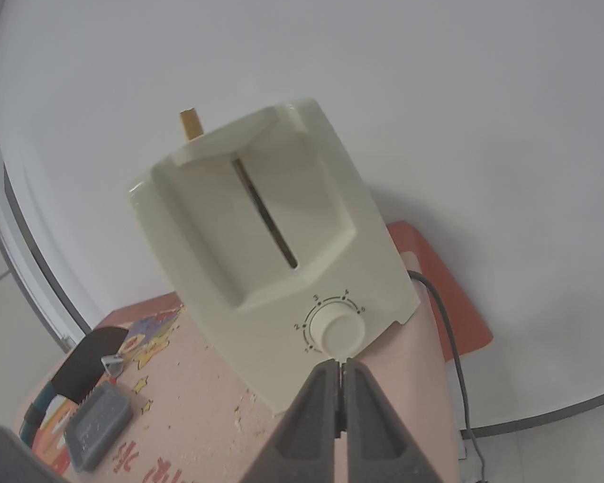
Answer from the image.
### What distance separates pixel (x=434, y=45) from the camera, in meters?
about 0.199 m

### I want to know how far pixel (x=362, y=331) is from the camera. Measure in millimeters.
about 133 mm

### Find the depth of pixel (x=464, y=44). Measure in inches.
about 7.3 in

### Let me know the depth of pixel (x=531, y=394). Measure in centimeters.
about 33.8 cm

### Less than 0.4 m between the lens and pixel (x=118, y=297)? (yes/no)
no

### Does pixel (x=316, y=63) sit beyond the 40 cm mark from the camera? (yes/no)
no

